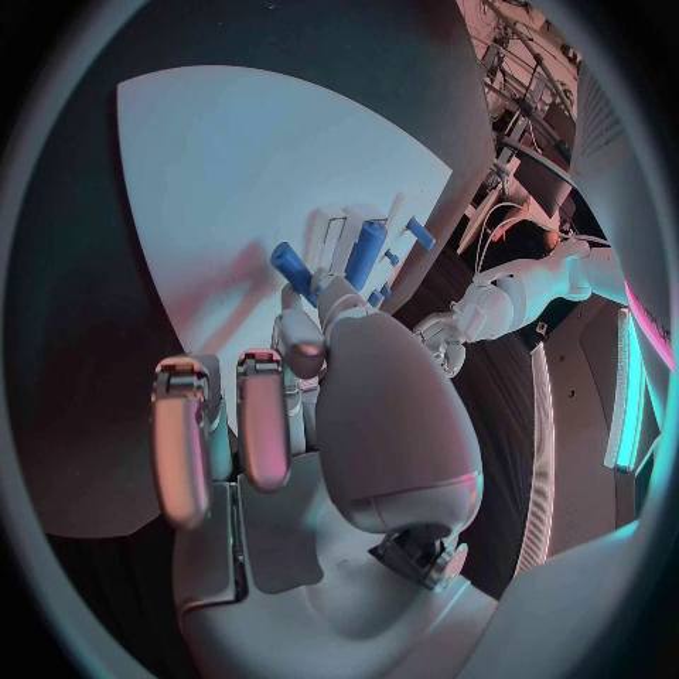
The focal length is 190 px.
1. Between the point at (194, 251) and the point at (422, 170), which is further from where the shot was taken?
point at (422, 170)
2. Please verify whether the lens is less than 28 millimetres from the point at (253, 142).
No.
3. Is the point at (470, 367) at less than 700 millimetres from the camera?
No.
